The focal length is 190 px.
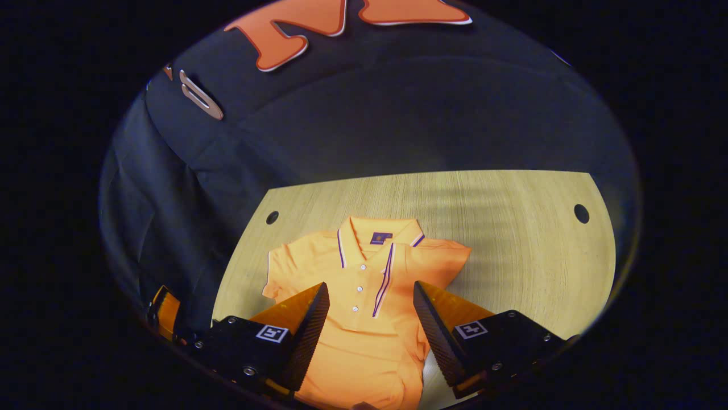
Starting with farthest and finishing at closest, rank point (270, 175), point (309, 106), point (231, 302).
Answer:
point (270, 175) > point (231, 302) > point (309, 106)

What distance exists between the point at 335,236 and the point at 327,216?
84 mm

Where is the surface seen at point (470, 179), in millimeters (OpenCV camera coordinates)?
(240, -78, 362)

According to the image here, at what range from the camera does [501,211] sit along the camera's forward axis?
0.287m

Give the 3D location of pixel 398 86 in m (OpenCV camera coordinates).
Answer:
(0.053, -0.221, 0.222)

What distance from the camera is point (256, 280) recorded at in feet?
1.282

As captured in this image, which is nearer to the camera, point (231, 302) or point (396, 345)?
point (396, 345)

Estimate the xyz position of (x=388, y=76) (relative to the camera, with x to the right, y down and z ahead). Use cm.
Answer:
(3.6, -23.1, 20.6)

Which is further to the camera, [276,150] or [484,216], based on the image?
[276,150]

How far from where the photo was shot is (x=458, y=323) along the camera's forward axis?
7.0cm

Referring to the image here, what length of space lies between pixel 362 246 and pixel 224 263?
919mm

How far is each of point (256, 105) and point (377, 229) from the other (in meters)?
0.416

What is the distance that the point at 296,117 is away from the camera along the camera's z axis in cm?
32.1

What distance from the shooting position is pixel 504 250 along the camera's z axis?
241mm

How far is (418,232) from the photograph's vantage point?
324 millimetres

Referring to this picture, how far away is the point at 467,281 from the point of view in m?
0.241

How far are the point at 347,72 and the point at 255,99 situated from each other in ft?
0.725

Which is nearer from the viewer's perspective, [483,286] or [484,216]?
[483,286]

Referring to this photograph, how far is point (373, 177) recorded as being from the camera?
0.480 metres

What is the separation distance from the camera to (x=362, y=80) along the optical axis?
0.221m

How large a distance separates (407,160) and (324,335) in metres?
0.444

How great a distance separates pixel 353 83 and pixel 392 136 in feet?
0.479

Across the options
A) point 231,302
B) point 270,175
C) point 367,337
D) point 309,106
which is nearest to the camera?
point 367,337
